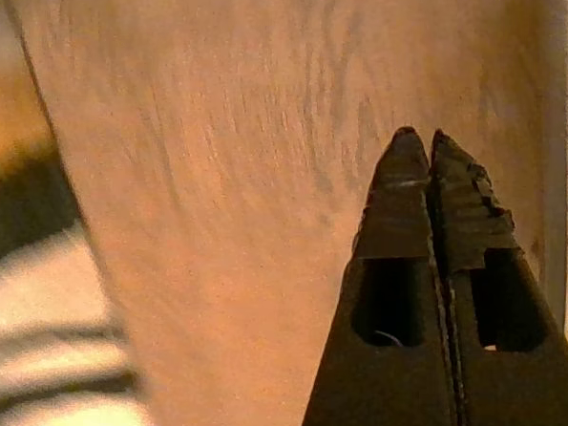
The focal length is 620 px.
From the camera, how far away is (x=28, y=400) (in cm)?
66.7

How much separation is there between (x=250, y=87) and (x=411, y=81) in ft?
0.500

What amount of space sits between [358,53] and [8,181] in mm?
332

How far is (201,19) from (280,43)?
0.231 feet

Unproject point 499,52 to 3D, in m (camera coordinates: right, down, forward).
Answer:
(0.209, -0.156, 0.570)

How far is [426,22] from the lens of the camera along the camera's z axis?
1.833ft

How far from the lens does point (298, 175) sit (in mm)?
603

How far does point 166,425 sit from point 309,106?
38.0 cm

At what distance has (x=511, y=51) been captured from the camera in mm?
570

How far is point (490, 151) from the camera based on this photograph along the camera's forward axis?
0.601 m

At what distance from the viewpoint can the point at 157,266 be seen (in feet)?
2.055

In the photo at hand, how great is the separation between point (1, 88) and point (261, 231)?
0.844 ft

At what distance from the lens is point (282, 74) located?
1.858 ft

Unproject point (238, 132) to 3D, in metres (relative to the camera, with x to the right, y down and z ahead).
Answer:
(-0.041, -0.075, 0.583)

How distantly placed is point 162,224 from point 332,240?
167 millimetres

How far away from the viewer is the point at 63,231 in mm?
601

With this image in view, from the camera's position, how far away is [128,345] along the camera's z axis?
2.149ft

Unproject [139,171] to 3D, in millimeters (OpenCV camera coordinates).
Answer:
(-130, -39, 588)
